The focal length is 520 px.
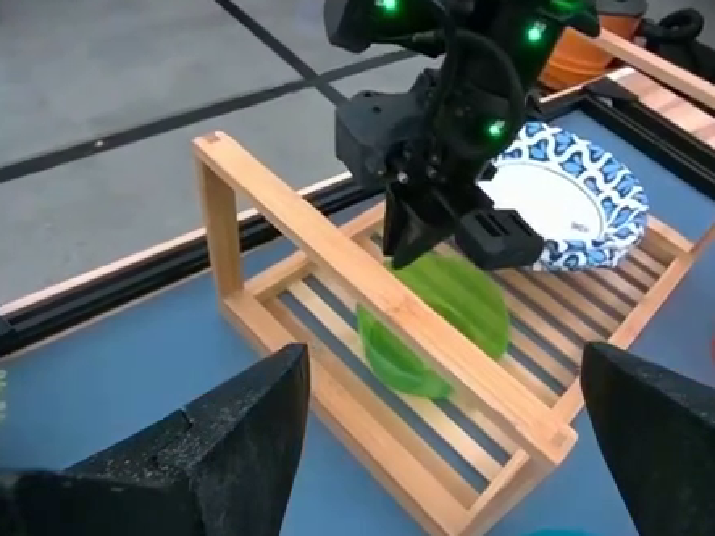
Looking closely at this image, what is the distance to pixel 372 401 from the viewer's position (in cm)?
39.4

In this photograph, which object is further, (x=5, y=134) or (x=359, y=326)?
(x=5, y=134)

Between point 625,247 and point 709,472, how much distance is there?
0.43 m

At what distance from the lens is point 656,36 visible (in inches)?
105.49

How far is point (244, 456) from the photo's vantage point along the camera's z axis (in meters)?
0.07

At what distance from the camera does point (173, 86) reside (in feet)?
7.68

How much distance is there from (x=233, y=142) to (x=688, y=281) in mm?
487

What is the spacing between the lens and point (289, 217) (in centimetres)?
27.9

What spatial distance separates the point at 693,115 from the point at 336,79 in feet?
6.73

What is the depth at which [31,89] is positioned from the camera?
7.179ft

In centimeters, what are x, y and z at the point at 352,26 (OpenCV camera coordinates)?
(-0.2, -12.1, 26.4)

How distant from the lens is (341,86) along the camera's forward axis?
8.382 feet

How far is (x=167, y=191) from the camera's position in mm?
1903

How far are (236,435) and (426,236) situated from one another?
29.0cm

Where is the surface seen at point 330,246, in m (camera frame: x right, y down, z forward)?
(-0.013, -0.011, 0.268)

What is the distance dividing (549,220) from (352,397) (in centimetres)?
28.1

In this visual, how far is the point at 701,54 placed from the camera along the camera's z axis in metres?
2.87

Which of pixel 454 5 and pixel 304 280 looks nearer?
pixel 454 5

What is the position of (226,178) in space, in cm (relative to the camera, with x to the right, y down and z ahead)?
(-7.3, -5.0, 30.2)

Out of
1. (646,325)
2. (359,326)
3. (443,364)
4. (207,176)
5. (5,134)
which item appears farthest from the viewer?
(5,134)

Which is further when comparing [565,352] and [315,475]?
[565,352]

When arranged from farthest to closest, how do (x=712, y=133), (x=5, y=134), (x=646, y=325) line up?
(x=5, y=134) → (x=712, y=133) → (x=646, y=325)

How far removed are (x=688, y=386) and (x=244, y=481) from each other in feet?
0.23
